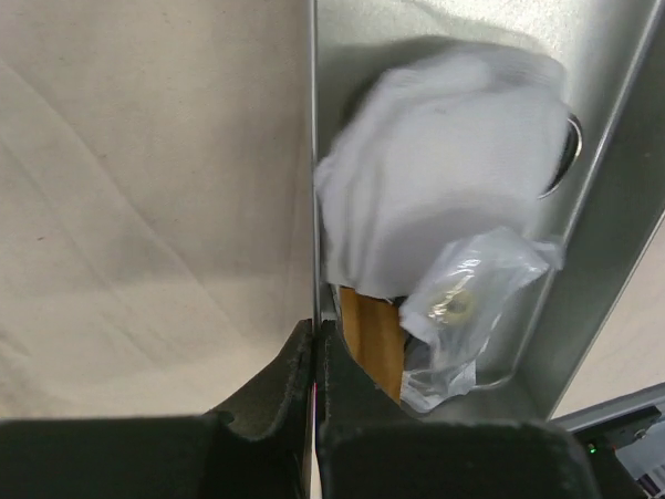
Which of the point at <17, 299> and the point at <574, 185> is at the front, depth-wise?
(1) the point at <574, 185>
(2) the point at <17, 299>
(2) the point at <17, 299>
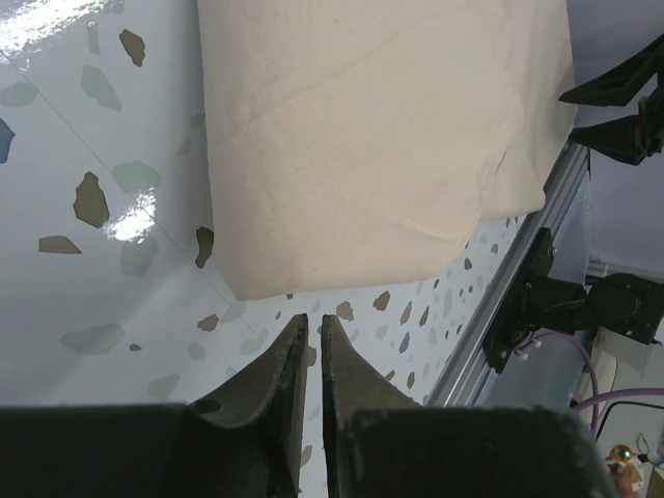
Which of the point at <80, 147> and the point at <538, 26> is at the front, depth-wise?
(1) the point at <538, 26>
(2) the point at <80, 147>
(2) the point at <80, 147>
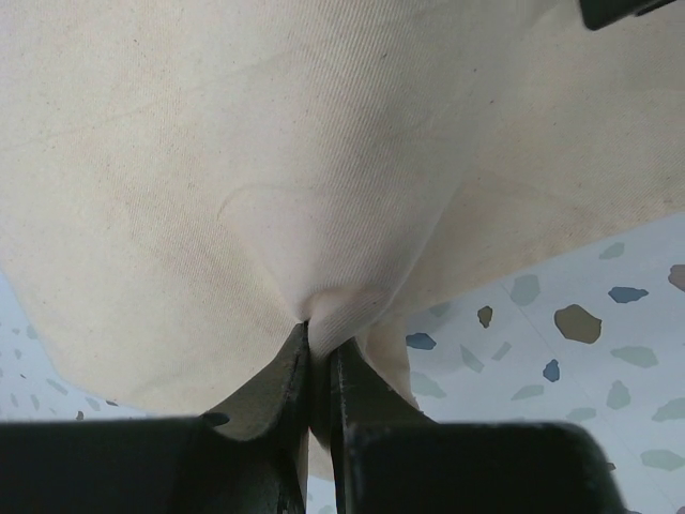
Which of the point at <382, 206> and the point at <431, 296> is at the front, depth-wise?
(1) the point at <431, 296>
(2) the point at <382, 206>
(2) the point at <382, 206>
